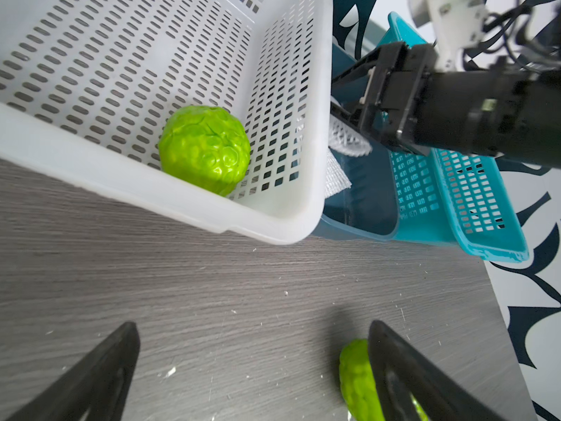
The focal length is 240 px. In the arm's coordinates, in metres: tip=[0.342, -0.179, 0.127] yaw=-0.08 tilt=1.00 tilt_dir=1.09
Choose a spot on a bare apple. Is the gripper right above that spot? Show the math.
Bare apple: pixel (204, 149)
Spot straight below the gripper: (174, 325)
Gap right in the image ≈ -0.013 m (measured in the arm's xy plane; from this camera angle, the point appears right of the landing spot)
Gap up in the image ≈ 0.101 m
Image right, in the arm's axes = (cos(yaw), sin(yaw)) = (cos(-0.08), sin(-0.08)) = (0.997, -0.080)
Image up, in the arm's axes = (-sin(yaw), cos(yaw)) = (0.080, 0.997)
Move = gap right × image right + gap up × image up = -0.013 × (0.997, -0.080) + 0.101 × (0.080, 0.997) = (-0.005, 0.102) m
New position = tip + move = (0.342, -0.179) + (-0.005, 0.102) = (0.337, -0.077) m
Distance to move = √((-0.005)² + 0.102²) = 0.102 m
Lined up (within 0.02 m)? 0.102 ≥ 0.02, so no
